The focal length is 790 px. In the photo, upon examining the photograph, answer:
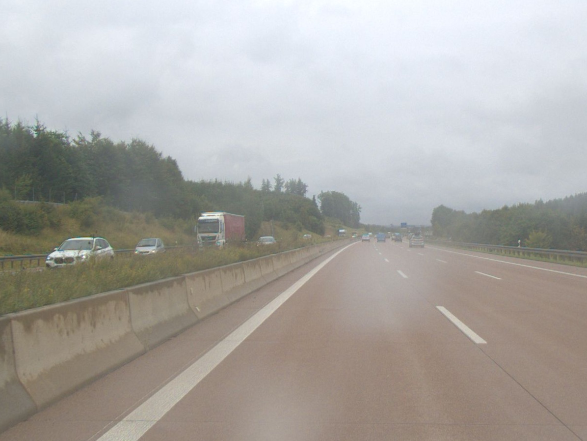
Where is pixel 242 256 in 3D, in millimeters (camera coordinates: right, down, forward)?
(-1365, 923, 21593)

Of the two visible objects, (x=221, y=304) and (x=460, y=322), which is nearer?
(x=460, y=322)

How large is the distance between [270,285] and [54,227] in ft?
191

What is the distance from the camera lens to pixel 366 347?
35.6ft

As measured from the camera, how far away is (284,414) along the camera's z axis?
269 inches

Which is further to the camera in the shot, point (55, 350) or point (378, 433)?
point (55, 350)

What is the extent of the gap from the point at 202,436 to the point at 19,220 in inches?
2594

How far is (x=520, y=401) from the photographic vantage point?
719cm

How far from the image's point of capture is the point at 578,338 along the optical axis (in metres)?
11.6

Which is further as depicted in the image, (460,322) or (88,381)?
(460,322)

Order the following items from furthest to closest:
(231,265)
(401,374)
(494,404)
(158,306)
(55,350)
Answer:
(231,265), (158,306), (401,374), (55,350), (494,404)

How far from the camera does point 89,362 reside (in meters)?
8.49

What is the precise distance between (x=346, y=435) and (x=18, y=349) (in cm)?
294

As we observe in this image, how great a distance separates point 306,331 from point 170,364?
140 inches

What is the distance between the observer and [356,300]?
1853 cm

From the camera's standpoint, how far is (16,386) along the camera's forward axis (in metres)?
6.76

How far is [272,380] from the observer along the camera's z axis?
8.52 meters

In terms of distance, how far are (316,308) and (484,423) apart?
32.8ft

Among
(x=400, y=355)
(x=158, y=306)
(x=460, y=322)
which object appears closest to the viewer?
(x=400, y=355)

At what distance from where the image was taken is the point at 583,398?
7.27 meters

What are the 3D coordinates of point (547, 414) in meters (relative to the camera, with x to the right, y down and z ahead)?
(2.20, 1.60, 6.66)

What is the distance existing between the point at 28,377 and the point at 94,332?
6.02ft

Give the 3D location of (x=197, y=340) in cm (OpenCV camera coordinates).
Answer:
(-138, 165, 1155)
